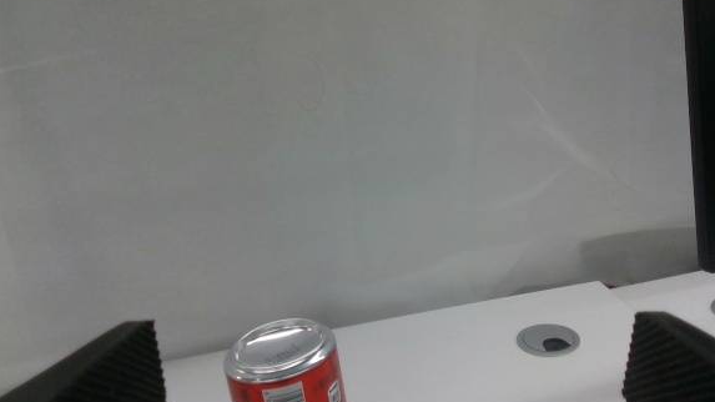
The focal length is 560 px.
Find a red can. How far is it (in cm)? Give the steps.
Pixel: (291, 380)
Endpoints: (229, 389), (340, 370)
Size in the image = sqrt((340 - 229)^2 + (389 - 370)^2) = 113 px
Physical size ≈ 5.4 cm
Depth = focal length * physical size / size in the image = 560 * 5.4 / 113 = 26.8 cm
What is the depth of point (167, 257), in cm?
58.1
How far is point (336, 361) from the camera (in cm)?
28.6
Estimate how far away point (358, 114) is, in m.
0.585
